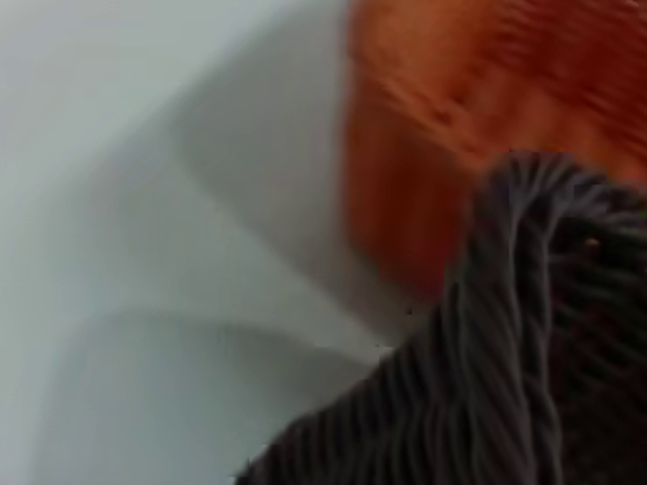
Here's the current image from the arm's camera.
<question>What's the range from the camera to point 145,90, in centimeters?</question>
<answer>roughly 46.0 cm</answer>
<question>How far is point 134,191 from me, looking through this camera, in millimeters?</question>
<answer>roughly 431 mm</answer>
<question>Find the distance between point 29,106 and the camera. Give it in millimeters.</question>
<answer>roughly 433 mm</answer>
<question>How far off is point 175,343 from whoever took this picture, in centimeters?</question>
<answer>roughly 40.1 cm</answer>
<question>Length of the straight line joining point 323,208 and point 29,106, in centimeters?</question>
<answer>roughly 11.3 cm</answer>
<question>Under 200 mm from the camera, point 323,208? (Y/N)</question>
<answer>N</answer>
